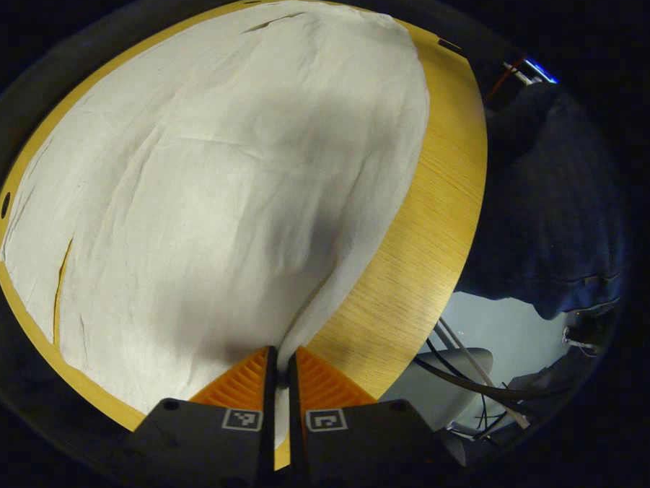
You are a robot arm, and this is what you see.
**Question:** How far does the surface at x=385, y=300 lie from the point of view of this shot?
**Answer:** Approximately 13.5 cm

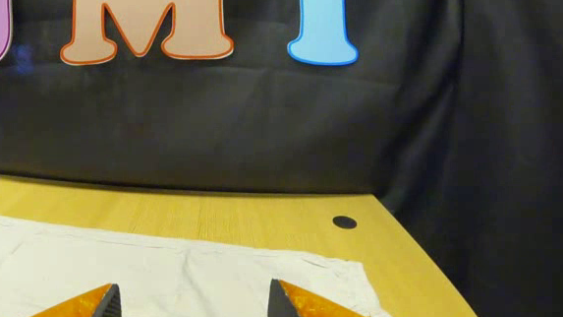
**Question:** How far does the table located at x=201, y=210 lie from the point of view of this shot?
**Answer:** Approximately 64.2 cm

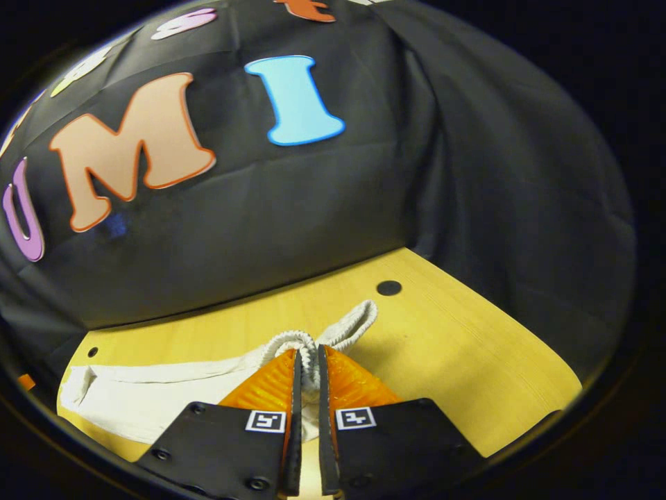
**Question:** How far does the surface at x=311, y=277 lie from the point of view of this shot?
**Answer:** Approximately 54.8 cm

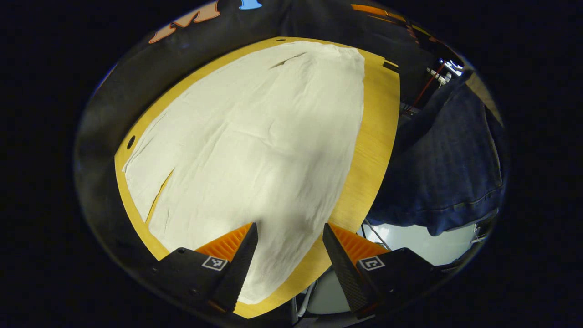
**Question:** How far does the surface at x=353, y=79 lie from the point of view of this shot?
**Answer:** Approximately 25.4 cm

